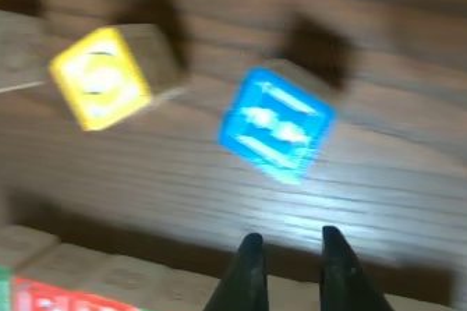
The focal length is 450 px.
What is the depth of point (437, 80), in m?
0.161
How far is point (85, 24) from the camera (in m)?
0.194
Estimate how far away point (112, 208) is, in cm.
20.8
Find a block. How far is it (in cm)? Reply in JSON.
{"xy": [115, 71], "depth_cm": 16.0}
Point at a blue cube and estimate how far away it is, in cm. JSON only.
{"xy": [279, 119], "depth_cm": 14.7}
